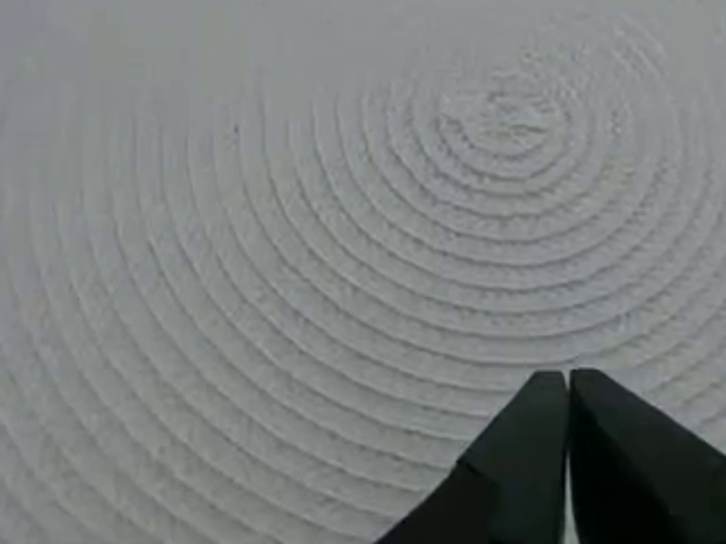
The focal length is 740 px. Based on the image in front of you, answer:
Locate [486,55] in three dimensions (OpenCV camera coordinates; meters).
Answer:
(0.032, -0.055, 0.186)

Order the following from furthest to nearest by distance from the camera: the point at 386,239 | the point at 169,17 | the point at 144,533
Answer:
the point at 169,17
the point at 386,239
the point at 144,533

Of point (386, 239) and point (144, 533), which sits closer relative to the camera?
point (144, 533)

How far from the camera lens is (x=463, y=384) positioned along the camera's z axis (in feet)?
0.494

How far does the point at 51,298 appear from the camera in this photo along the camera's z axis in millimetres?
162

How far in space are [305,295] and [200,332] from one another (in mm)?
22

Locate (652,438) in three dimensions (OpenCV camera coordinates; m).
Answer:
(0.031, 0.018, 0.076)

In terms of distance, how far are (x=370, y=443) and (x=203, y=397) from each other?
0.112ft

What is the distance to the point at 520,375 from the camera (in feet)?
0.497

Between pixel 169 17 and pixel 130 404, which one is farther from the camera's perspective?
pixel 169 17

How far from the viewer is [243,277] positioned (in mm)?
162

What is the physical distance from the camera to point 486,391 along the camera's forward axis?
0.492ft

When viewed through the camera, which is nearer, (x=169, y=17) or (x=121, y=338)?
(x=121, y=338)

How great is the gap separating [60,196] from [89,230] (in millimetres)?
11

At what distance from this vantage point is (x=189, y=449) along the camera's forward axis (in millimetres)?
148

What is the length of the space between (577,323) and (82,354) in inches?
3.98

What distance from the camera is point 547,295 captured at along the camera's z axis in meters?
0.158

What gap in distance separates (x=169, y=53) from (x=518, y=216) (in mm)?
93

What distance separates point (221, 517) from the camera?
0.467 ft

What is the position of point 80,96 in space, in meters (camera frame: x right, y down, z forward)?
(-0.064, -0.040, 0.182)

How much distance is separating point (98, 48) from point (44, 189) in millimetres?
39

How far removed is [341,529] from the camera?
139mm

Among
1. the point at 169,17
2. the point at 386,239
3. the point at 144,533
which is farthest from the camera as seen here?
the point at 169,17
